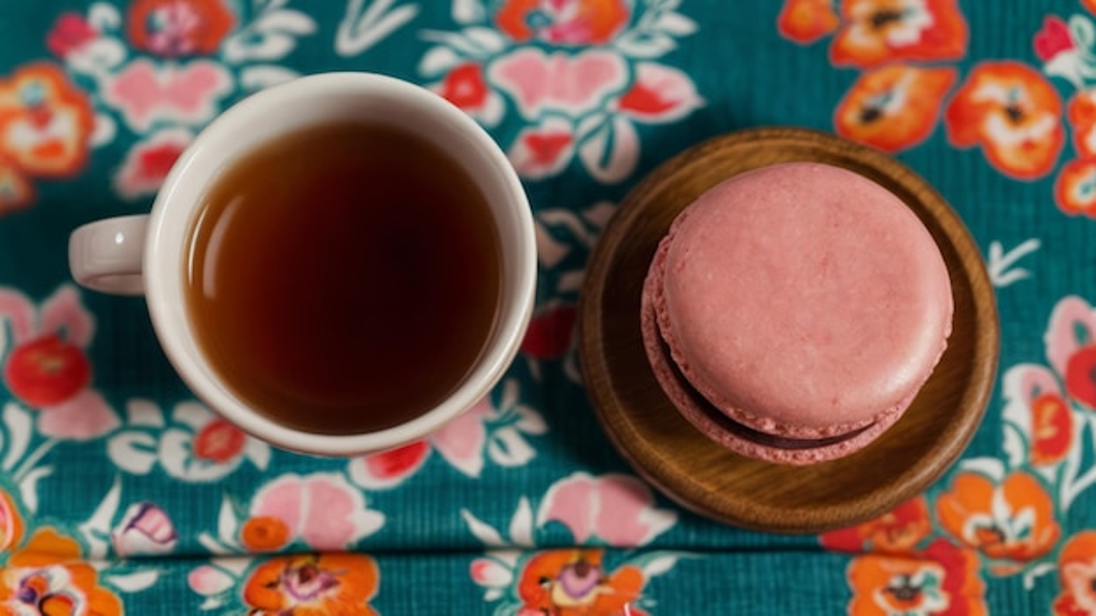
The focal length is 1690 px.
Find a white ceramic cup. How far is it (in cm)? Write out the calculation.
Location: (244, 133)
Edges: (69, 259), (531, 217)
Size in the image = sqrt((531 - 69)^2 + (259 - 217)^2) = 464 px
Physical size ≈ 9.8 cm
Distance = focal length * physical size / size in the image = 1690 * 9.8 / 464 = 35.7 cm
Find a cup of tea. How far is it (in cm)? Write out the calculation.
Location: (331, 263)
Edges: (72, 266), (534, 259)
Size in the image = sqrt((534 - 72)^2 + (266 - 259)^2) = 462 px
Physical size ≈ 10.3 cm
Distance = focal length * physical size / size in the image = 1690 * 10.3 / 462 = 37.7 cm
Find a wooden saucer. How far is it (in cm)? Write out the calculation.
Location: (734, 471)
Edges: (587, 272), (969, 436)
Size in the image = sqrt((969 - 587)^2 + (436 - 272)^2) = 416 px
Physical size ≈ 9.7 cm
Distance = focal length * physical size / size in the image = 1690 * 9.7 / 416 = 39.4 cm
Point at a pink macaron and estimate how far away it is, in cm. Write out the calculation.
Location: (795, 310)
Edges: (652, 366), (939, 254)
Size in the image = sqrt((939 - 652)^2 + (366 - 254)^2) = 308 px
Physical size ≈ 6.6 cm
Distance = focal length * physical size / size in the image = 1690 * 6.6 / 308 = 36.2 cm
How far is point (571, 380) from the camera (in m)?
0.413
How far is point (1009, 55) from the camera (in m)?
0.426
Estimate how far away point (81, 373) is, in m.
0.416
